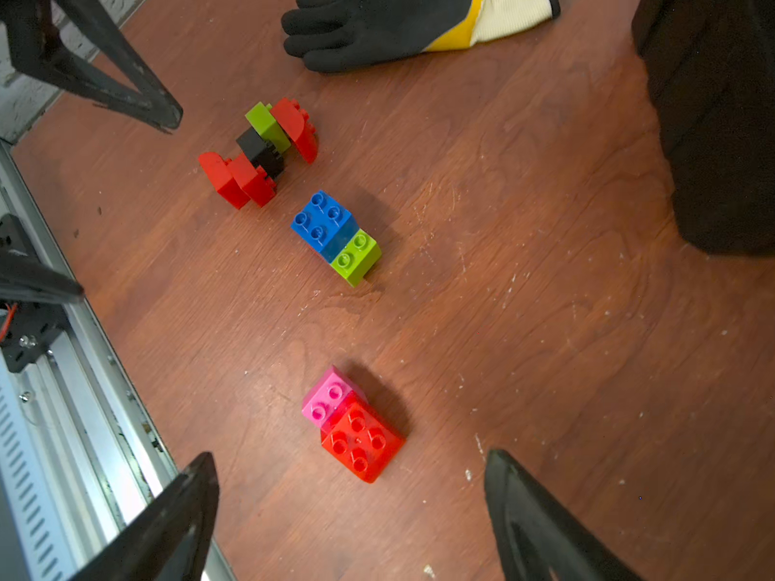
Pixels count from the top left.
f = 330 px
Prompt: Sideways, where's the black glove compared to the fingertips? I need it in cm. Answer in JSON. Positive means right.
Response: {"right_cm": -1.0}

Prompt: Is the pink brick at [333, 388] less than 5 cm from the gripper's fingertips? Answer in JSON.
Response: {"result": false}

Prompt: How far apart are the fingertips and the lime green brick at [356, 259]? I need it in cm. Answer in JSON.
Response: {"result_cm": 14.0}

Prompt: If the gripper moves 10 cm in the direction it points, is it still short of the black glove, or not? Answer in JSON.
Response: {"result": true}

